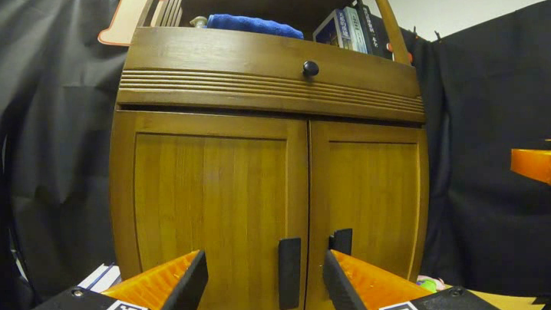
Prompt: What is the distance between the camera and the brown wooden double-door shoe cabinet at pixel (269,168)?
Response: Roughly 32.4 centimetres from the viewpoint.

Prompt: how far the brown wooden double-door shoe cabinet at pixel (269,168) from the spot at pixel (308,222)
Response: I get 10.5 centimetres.

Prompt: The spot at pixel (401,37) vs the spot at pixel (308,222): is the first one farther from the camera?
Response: yes

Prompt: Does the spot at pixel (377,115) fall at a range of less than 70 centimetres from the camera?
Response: yes

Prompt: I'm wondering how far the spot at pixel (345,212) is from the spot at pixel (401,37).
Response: 45.8 centimetres or so.

